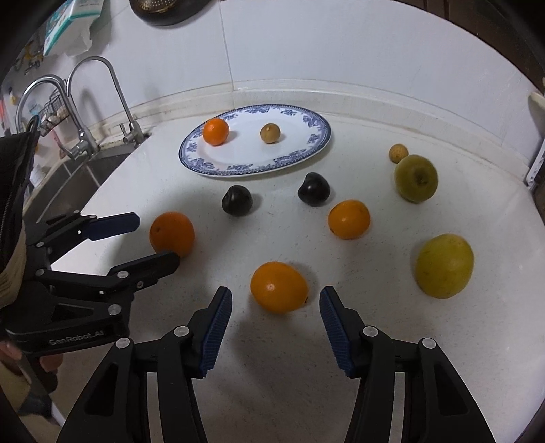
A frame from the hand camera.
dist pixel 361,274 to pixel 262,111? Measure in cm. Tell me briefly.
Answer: Straight line: 31.5 centimeters.
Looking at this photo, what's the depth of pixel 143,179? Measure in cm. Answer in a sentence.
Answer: It's roughly 25.3 centimeters from the lens.
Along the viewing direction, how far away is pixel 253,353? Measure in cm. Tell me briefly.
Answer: Around 12.1 centimeters.
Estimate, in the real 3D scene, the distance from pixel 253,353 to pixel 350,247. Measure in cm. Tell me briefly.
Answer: Around 10.9 centimeters, point to point.
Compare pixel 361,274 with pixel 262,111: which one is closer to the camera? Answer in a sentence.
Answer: The closer one is pixel 361,274.
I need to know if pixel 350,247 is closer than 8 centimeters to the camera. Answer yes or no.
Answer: No.
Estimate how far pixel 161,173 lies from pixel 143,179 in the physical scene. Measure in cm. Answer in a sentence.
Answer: It's about 3.2 centimeters.
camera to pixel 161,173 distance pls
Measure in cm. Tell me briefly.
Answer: Approximately 25.4 centimeters.
